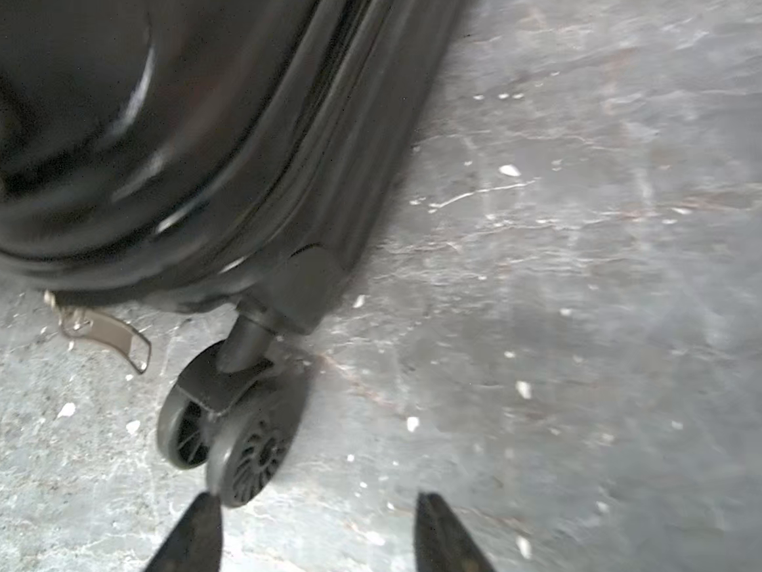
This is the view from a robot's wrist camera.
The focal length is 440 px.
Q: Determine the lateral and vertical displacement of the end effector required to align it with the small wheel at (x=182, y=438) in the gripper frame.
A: Left 2.3 in, down 1.9 in
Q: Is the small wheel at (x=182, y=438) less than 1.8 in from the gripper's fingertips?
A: Nope
